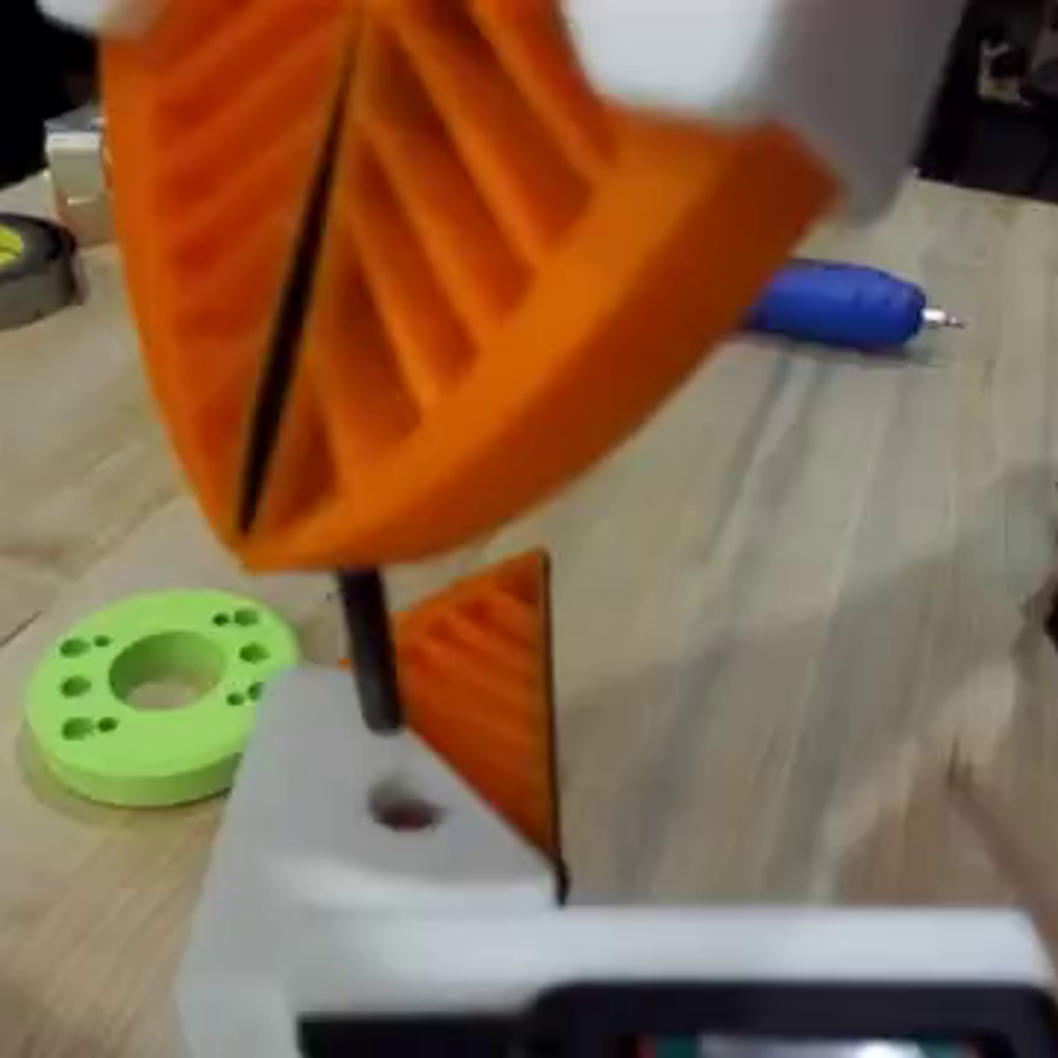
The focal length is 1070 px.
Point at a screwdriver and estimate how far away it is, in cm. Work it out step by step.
Pixel: (833, 304)
Opposite edges: (850, 348), (861, 269)
Size in the image = √((861 − 850)² + (348 − 269)²) = 80 px
Actual size ≈ 4.4 cm
Depth = focal length × actual size / size in the image = 1070 × 4.4 / 80 = 58.9 cm
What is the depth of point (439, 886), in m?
0.134
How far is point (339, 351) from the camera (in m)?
0.115
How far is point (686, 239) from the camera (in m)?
0.093
